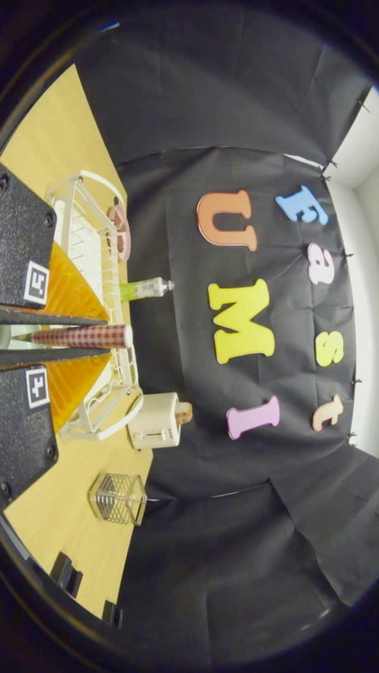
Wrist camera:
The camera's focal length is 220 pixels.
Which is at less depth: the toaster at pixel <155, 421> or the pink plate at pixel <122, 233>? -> toaster
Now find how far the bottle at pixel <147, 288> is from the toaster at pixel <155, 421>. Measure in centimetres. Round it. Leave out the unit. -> 40
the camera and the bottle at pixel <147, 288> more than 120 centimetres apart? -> no
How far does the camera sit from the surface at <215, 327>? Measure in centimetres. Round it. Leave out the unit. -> 92
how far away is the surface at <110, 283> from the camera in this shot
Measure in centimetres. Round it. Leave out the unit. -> 56
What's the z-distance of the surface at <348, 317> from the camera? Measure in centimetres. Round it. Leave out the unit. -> 95
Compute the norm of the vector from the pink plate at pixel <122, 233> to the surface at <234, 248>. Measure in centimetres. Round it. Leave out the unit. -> 54
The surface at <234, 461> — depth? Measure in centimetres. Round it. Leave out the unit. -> 95
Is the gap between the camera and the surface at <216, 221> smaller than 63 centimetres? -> no
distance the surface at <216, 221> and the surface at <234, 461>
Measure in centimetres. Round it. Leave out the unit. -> 113
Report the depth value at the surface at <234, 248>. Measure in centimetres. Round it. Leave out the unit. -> 91
